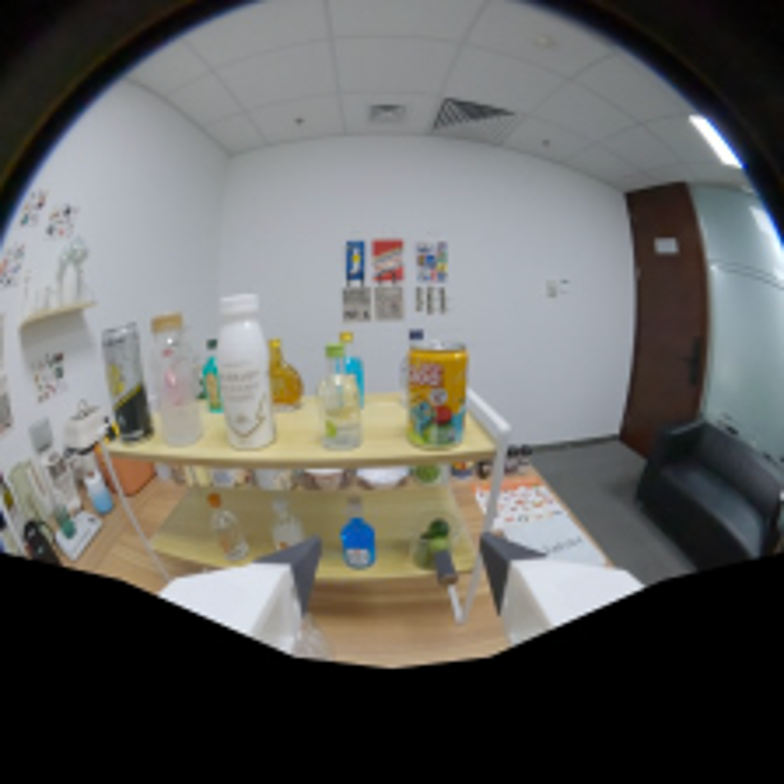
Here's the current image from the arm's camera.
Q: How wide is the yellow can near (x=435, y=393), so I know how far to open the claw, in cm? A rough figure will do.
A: 5 centimetres
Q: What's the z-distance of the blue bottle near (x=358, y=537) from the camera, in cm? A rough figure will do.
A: 32 centimetres
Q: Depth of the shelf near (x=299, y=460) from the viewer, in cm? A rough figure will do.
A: 26 centimetres
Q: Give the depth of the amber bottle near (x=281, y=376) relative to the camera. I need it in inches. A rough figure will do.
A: 15 inches
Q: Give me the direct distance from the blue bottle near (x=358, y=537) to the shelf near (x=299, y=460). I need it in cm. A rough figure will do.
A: 12 centimetres
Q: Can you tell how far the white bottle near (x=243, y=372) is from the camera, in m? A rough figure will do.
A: 0.26 metres
